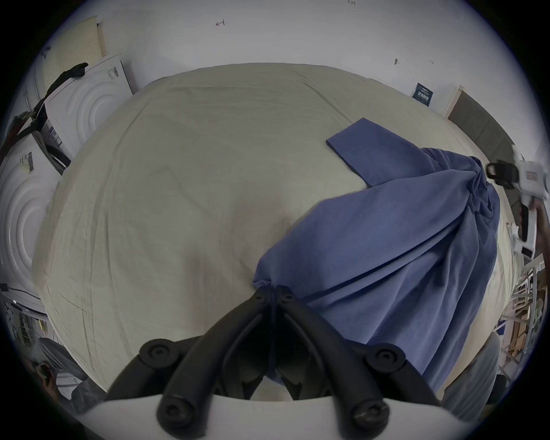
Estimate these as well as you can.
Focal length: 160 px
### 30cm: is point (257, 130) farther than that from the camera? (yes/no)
No.

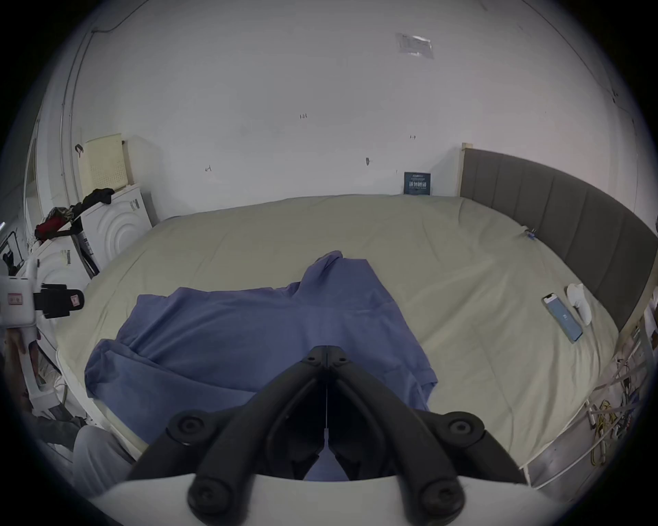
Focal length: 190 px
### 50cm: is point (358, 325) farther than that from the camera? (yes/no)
No.

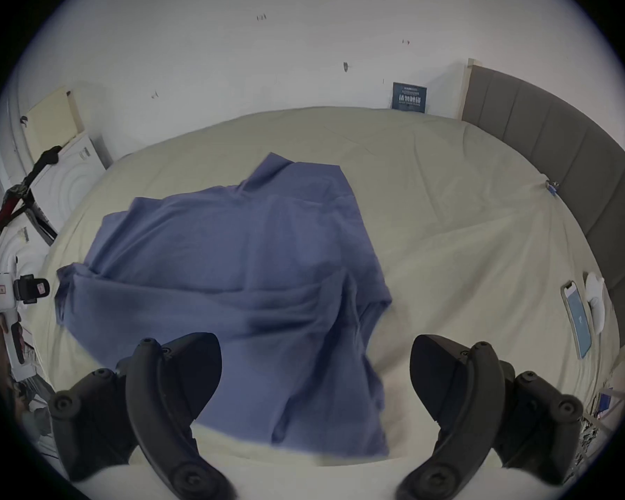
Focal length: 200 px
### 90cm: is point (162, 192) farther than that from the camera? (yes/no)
No.

